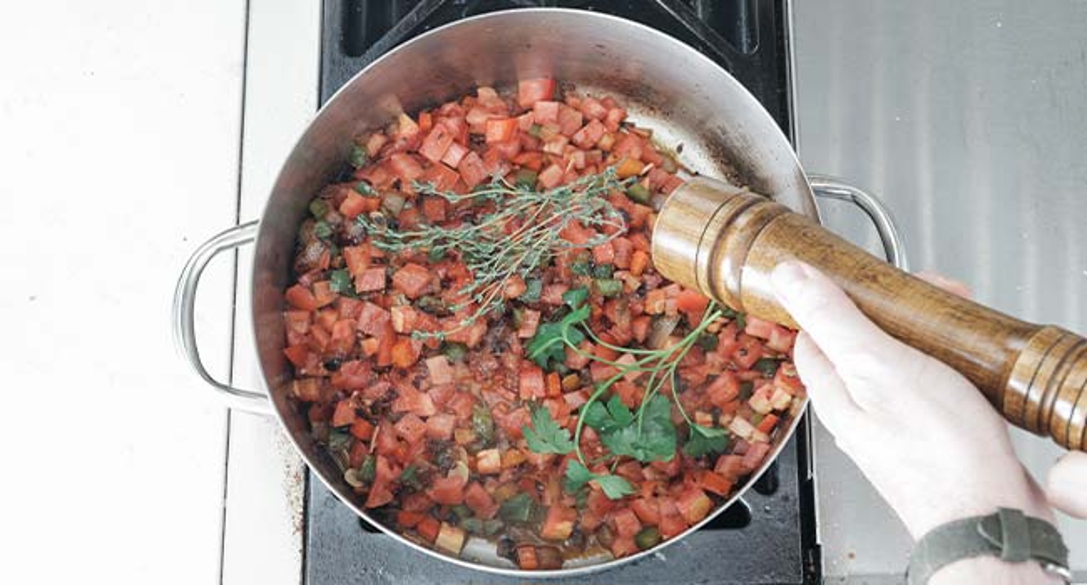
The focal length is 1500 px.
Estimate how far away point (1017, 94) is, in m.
0.906
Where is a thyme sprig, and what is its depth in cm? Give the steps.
Location: (507, 231)
Opposite edges: (380, 248), (614, 208)
Size in pixels = sqrt((614 - 380)^2 + (248 - 208)^2) = 237 px
Real size: about 13.1 cm
Distance = focal length * real size / size in pixels = 1500 * 13.1 / 237 = 82.9 cm
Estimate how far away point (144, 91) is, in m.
0.929
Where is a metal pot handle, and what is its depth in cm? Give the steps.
Location: (188, 316)
Opposite edges: (204, 243), (228, 406)
Size in pixels = sqrt((228 - 204)^2 + (406 - 243)^2) = 165 px
Real size: about 8.6 cm
Distance = focal length * real size / size in pixels = 1500 * 8.6 / 165 = 78.2 cm
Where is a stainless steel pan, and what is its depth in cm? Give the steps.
Location: (450, 74)
Opposite edges: (174, 325), (731, 79)
Size in pixels = sqrt((731 - 174)^2 + (325 - 79)^2) = 609 px
Real size: about 34.4 cm
Distance = focal length * real size / size in pixels = 1500 * 34.4 / 609 = 84.7 cm
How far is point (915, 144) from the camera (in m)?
0.893
